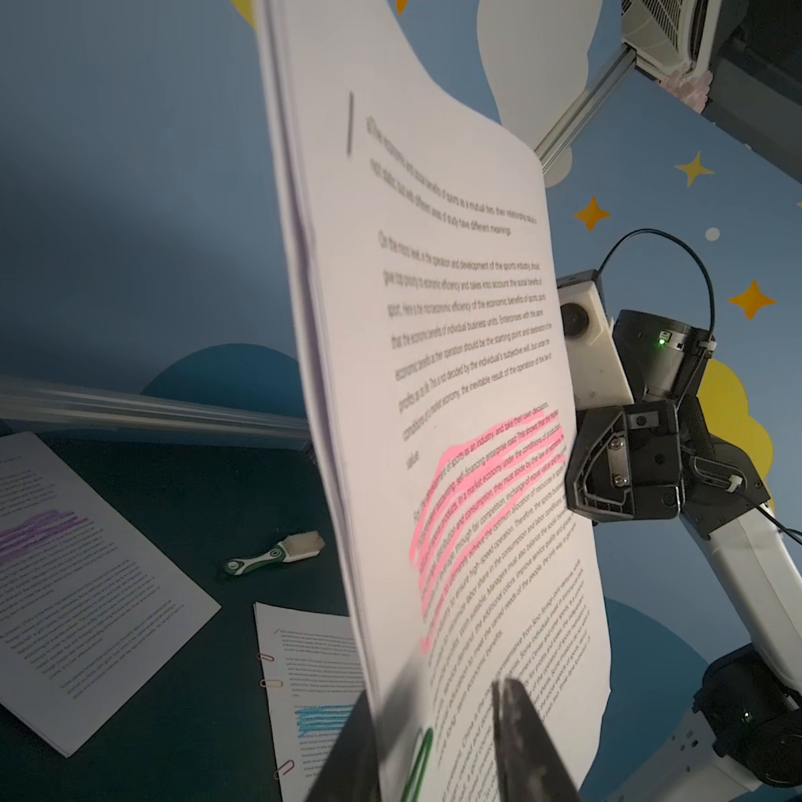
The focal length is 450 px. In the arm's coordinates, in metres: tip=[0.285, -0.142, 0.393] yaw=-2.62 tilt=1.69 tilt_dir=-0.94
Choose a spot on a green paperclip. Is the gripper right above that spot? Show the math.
Green paperclip: pixel (418, 760)
Going straight down, the gripper lands at: (419, 714)
Gap right in the image: about 0.008 m
Gap up in the image: about 0.000 m
Image right, in the arm's axes = (cos(yaw), sin(yaw)) = (cos(-2.62), sin(-2.62)) = (-0.867, -0.498)
Image up, in the arm's axes = (-sin(yaw), cos(yaw)) = (0.498, -0.867)
Move = gap right * image right + gap up * image up = 0.008 * (-0.867, -0.498) + 0.000 * (0.498, -0.867) = (-0.007, -0.004) m
New position = tip + move = (0.285, -0.142) + (-0.007, -0.004) = (0.278, -0.146) m
Distance to move = sqrt((-0.007)^2 + (-0.004)^2) = 0.008 m
Lined up (within 0.02 m)? 0.008 < 0.02, so yes
